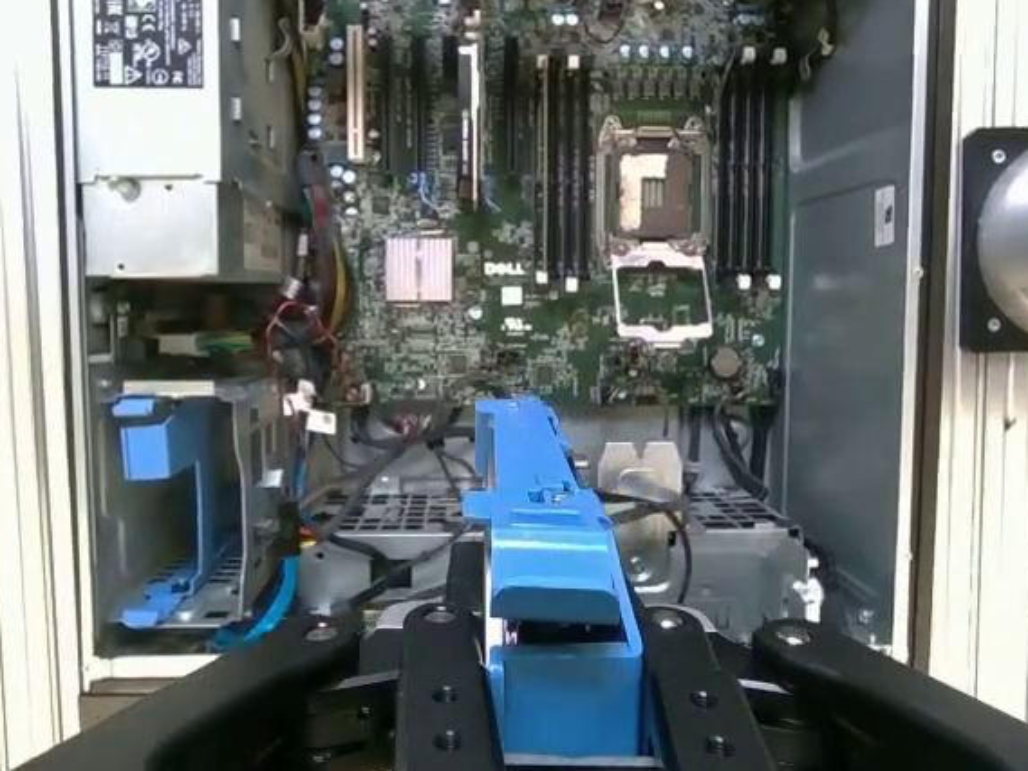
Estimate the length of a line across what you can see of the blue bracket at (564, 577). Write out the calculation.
Actual size: about 2.1 cm
Edges: (490, 588), (621, 569)
Size in pixels = sqrt((621 - 490)^2 + (588 - 569)^2) = 132 px
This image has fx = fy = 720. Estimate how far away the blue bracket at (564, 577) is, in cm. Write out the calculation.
Depth = focal length * actual size / size in pixels = 720 * 2.1 / 132 = 11.5 cm
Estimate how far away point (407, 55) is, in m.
0.479
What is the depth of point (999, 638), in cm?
53.7
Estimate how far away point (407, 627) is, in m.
0.109
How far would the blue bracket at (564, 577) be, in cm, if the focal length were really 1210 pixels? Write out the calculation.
Depth = focal length * actual size / size in pixels = 1210 * 2.1 / 132 = 19.2 cm
